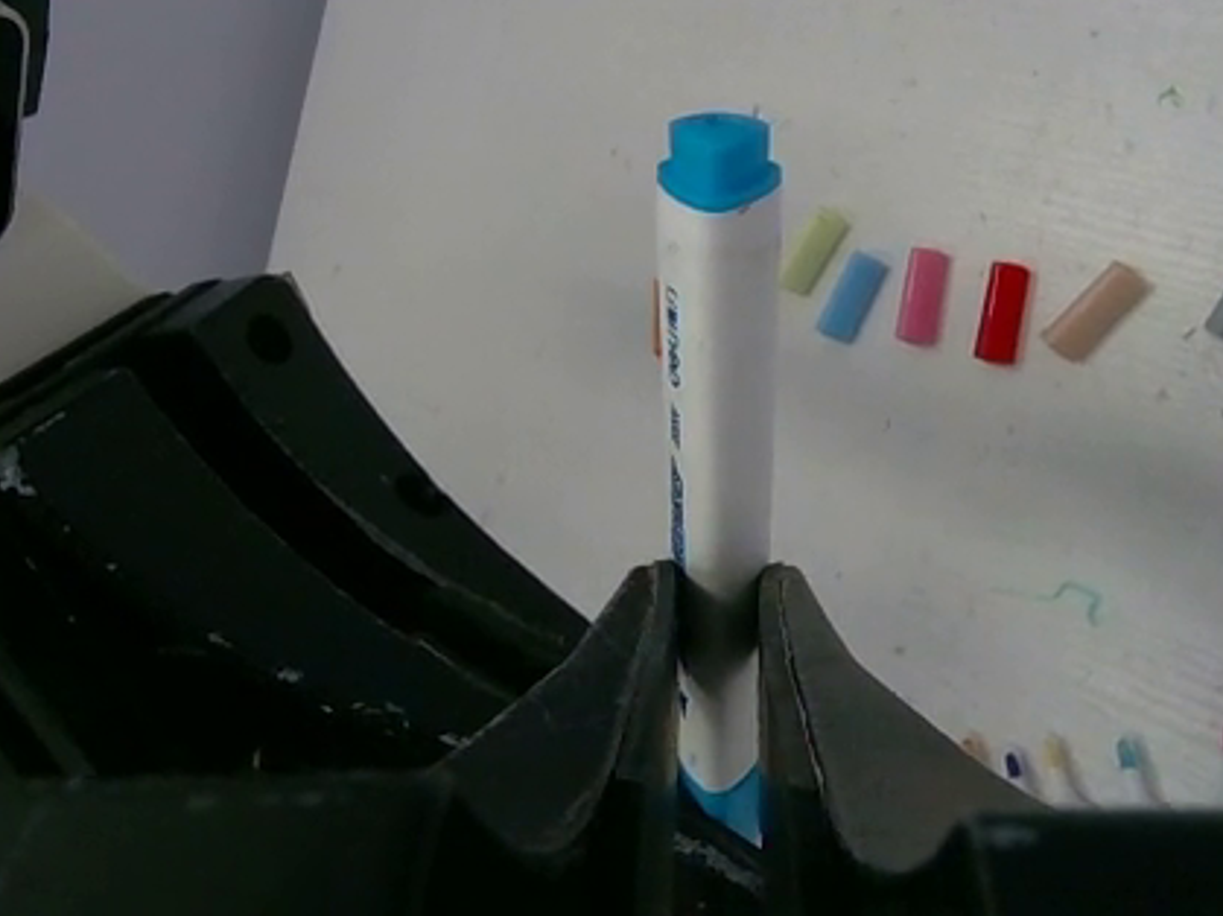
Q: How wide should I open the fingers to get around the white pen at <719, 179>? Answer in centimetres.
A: Somewhere near 1.2 cm.
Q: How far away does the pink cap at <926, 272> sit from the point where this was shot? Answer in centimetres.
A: That's 37.3 cm.
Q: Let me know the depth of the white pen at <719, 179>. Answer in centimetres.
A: The depth is 12.2 cm.
